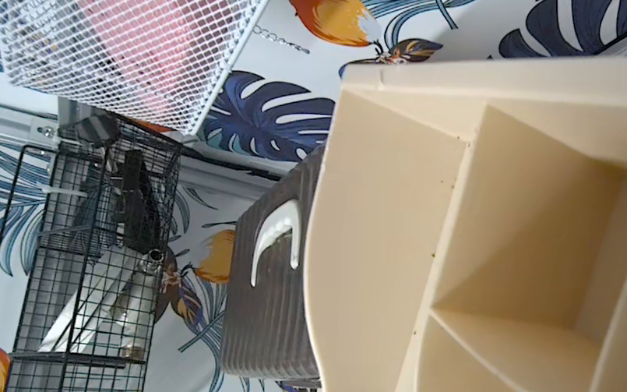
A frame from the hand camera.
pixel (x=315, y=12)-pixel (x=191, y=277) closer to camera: pixel (x=315, y=12)
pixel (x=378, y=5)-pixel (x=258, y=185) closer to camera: pixel (x=378, y=5)
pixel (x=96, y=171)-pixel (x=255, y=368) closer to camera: pixel (x=255, y=368)
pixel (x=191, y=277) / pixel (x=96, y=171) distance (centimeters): 17
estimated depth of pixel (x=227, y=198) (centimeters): 85
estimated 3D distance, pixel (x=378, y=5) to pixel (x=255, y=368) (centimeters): 32
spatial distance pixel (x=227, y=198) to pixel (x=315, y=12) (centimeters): 39
